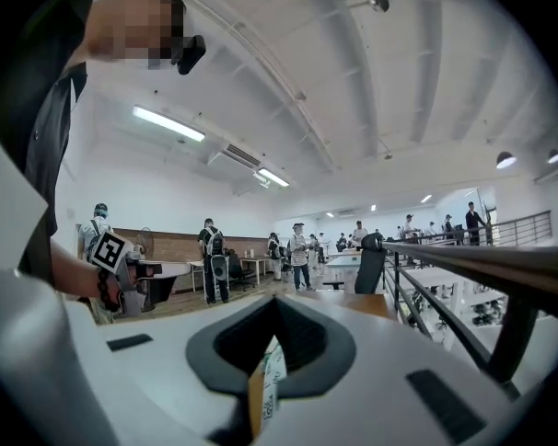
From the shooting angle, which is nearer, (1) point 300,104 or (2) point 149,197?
(1) point 300,104

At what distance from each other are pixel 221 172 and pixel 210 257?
2.36m

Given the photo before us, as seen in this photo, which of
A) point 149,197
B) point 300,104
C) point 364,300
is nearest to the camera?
point 364,300

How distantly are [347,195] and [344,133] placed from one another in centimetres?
182.7

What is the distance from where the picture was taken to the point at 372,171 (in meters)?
3.51

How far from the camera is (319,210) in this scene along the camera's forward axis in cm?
454.3

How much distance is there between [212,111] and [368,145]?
12.527 ft

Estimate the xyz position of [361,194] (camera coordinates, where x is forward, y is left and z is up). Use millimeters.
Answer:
(3758, -2451, 851)

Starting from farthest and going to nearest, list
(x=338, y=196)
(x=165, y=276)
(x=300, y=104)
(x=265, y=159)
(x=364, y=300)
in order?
1. (x=338, y=196)
2. (x=265, y=159)
3. (x=300, y=104)
4. (x=364, y=300)
5. (x=165, y=276)

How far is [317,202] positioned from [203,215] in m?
3.52

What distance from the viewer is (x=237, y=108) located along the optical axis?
1971mm

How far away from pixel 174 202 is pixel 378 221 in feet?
19.99

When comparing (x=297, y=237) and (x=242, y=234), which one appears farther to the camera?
(x=242, y=234)

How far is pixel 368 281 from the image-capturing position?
106.5 centimetres

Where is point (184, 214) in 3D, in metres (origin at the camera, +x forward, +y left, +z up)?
(2.882, 2.223, 0.201)

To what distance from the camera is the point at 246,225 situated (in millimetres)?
4408

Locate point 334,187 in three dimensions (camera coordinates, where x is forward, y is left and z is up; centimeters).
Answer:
(421.4, -178.5, 115.1)

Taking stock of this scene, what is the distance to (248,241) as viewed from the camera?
14.556 feet

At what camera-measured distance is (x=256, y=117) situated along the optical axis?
2.23m

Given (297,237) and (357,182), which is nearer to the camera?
(297,237)

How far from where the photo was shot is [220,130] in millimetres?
2326

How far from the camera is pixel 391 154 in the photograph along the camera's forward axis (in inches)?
104.35

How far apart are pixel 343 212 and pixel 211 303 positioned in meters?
4.84
